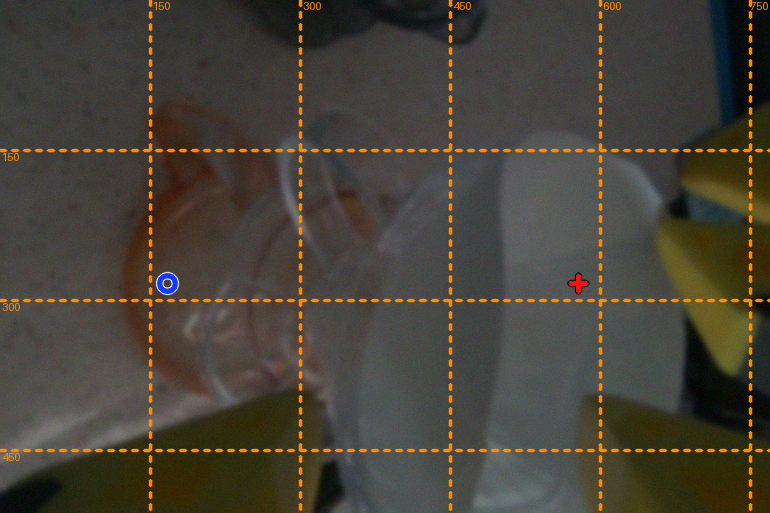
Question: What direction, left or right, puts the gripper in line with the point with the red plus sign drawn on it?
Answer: right

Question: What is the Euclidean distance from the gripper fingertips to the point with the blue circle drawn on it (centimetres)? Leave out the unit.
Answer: 18.7

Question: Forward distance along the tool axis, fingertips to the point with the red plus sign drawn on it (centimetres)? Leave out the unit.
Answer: 7.2

